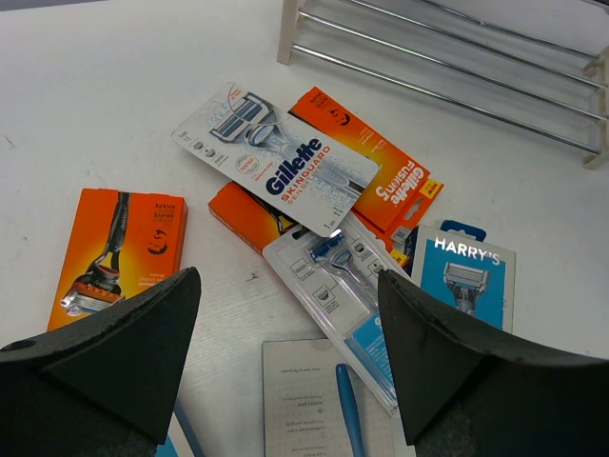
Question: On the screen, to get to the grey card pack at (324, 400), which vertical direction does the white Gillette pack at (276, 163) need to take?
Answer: down

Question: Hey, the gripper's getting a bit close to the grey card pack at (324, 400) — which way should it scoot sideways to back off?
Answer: left

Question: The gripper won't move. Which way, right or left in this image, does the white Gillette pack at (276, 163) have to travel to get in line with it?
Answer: right

